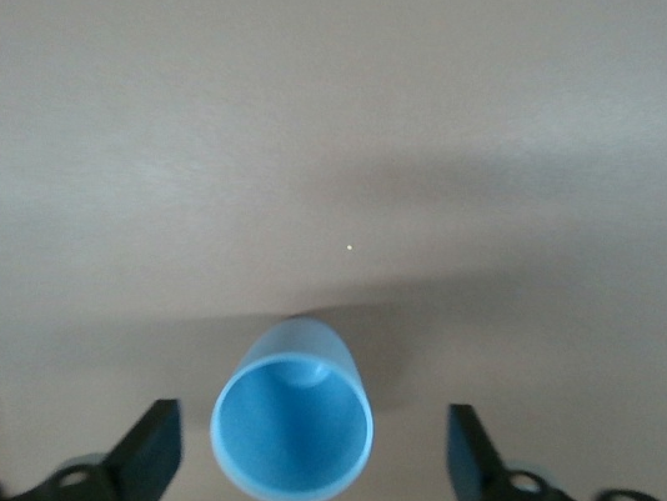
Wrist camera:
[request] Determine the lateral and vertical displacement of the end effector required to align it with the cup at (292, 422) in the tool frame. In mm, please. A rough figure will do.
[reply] 23 millimetres to the left, 60 millimetres down
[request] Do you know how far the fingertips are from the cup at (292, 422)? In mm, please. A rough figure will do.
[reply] 152 millimetres
